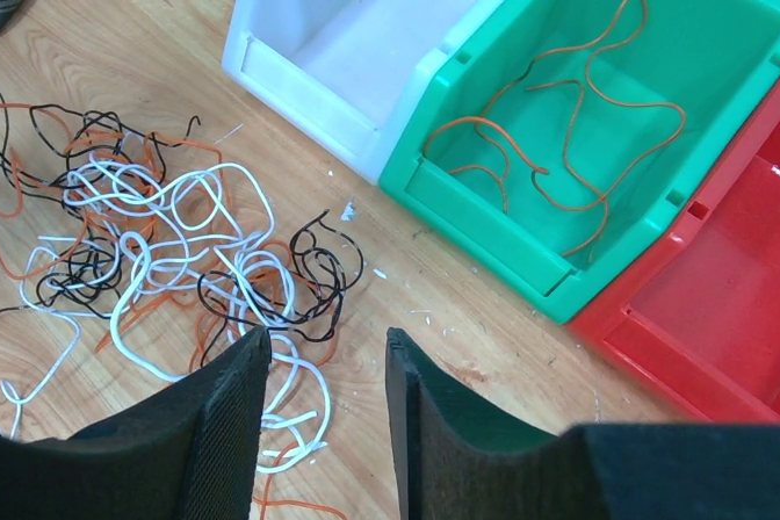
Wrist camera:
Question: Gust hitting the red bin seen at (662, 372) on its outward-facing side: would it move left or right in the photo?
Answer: Left

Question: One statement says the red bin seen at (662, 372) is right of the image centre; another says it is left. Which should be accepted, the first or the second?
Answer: The first

